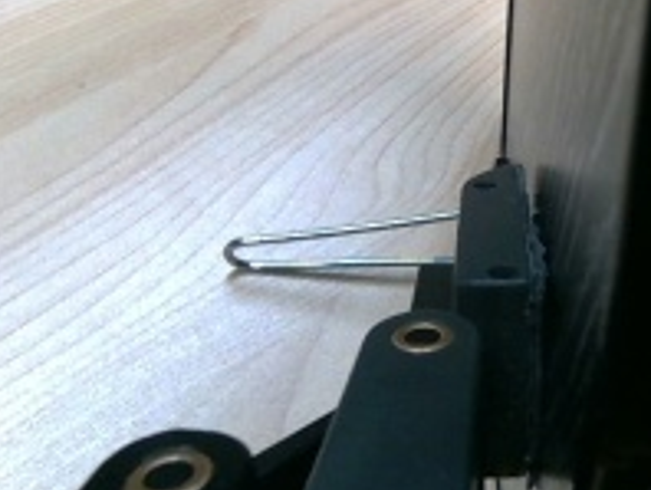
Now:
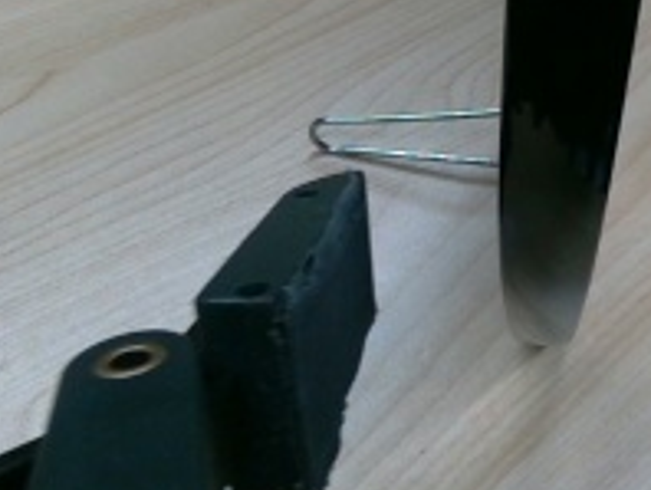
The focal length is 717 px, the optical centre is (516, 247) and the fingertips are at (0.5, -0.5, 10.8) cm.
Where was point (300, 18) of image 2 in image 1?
[196, 93]
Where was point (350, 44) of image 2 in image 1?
[258, 122]
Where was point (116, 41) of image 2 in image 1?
out of view
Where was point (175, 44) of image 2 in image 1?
[46, 144]
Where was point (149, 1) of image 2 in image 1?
[7, 89]
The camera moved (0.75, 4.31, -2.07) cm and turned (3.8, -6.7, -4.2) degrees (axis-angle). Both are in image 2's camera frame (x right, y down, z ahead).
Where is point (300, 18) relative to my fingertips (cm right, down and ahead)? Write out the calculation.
Match in image 1: (196, 93)
Lens distortion: small
With the camera's turn undone = (196, 93) rotated by (-3.8, 6.7, 4.2) degrees = (305, 129)
Disparity in y = 129 − 18 = 111 px
Pixels from centre = 129 − 247 = -118 px
Depth = (focal length × move down − pixels from centre × move ahead) / disparity = (717 × 4.31 − (-118) × (-2.07)) / 111 = (3090.27 − 244.26) / 111 = 2846.01 / 111 = 25.6 cm
Right of the camera = (x − centre x) × depth / focal length = (300 − 516) × 25.6 / 717 = -7.7 cm
Down from the camera = (y − centre y) × depth / focal length = (18 − 247) × 25.6 / 717 = -8.2 cm
Offset = (right, down, depth) − fingertips = (-7.7, -8.2, 25.6) − (0.5, -0.5, 10.8) = (-8.2, -7.7, 14.8) cm
If I closed now, would that point be between the fingertips? no
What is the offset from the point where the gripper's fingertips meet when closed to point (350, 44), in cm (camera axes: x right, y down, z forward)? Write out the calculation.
Match in image 1: (258, 122)
Lens distortion: small
With the camera's turn undone = (258, 122) rotated by (-3.8, 6.7, 4.2) degrees = (359, 159)
Disparity in y = 159 − 44 = 115 px
Pixels from centre = 159 − 247 = -88 px
Depth = (focal length × move down − pixels from centre × move ahead) / disparity = (717 × 4.31 − (-88) × (-2.07)) / 115 = (3090.27 − 182.16) / 115 = 2908.11 / 115 = 25.3 cm
Right of the camera = (x − centre x) × depth / focal length = (350 − 516) × 25.3 / 717 = -5.9 cm
Down from the camera = (y − centre y) × depth / focal length = (44 − 247) × 25.3 / 717 = -7.2 cm
Offset = (right, down, depth) − fingertips = (-5.9, -7.2, 25.3) − (0.5, -0.5, 10.8) = (-6.4, -6.7, 14.5) cm
If I closed now, would that point be between the fingertips? no
